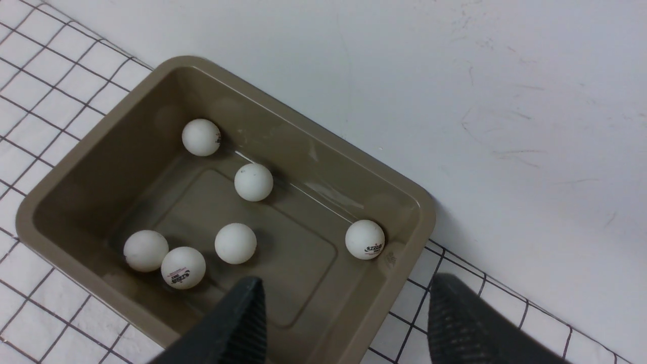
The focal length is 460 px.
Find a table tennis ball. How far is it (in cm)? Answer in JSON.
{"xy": [147, 245], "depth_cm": 42.8}
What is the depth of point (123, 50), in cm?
56.6
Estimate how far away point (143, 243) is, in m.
0.428
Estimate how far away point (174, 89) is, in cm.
46.3
